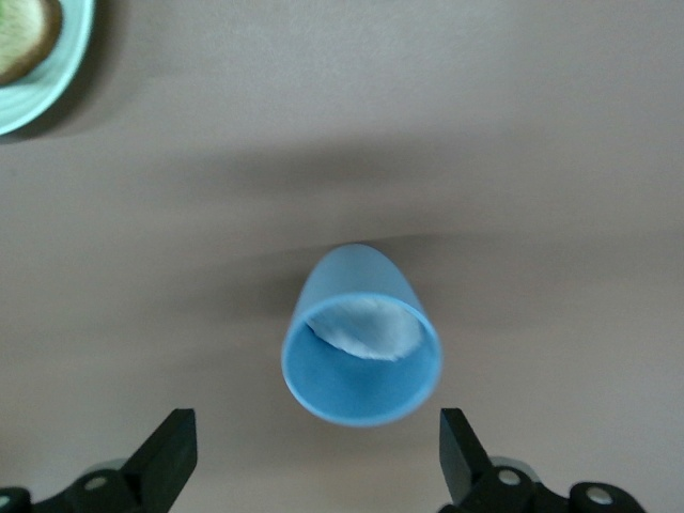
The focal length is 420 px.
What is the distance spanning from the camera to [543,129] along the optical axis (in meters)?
0.266

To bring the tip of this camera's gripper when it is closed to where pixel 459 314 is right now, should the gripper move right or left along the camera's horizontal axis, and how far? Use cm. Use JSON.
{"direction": "right", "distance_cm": 9.7}

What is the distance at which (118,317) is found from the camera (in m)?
0.307

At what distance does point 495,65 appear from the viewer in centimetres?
25.1

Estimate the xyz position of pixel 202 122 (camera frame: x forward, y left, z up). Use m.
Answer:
(0.258, 0.089, 0.087)

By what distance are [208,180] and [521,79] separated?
20.7 cm

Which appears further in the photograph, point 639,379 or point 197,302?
point 639,379

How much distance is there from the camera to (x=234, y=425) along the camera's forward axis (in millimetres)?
349

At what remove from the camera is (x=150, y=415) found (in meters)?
0.343

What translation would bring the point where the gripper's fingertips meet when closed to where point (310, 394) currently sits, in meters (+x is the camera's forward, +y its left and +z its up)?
(0.056, 0.008, -0.009)

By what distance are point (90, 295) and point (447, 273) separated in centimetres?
26.0

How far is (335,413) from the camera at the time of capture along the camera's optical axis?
0.219 metres

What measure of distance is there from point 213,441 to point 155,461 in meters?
0.263

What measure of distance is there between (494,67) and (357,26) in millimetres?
87

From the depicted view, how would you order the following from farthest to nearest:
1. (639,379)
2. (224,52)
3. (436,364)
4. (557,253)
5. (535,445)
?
1. (535,445)
2. (639,379)
3. (557,253)
4. (224,52)
5. (436,364)

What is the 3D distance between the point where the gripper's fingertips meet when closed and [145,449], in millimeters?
65

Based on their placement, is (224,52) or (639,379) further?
(639,379)

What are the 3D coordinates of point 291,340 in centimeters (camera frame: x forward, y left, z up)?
(20.6, 2.7, -3.9)

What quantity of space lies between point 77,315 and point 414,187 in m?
0.263

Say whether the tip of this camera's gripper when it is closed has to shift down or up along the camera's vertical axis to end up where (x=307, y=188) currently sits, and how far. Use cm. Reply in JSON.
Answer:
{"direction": "up", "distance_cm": 11.0}

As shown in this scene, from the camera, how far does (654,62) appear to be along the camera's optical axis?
252 millimetres

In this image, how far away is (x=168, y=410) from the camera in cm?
34.1

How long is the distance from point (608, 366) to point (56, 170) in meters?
0.436

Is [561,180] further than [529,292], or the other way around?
[529,292]

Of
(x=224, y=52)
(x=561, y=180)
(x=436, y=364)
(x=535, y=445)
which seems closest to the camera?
(x=436, y=364)

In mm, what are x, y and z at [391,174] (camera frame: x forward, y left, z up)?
(274, -31, 57)

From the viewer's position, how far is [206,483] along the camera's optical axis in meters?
0.374
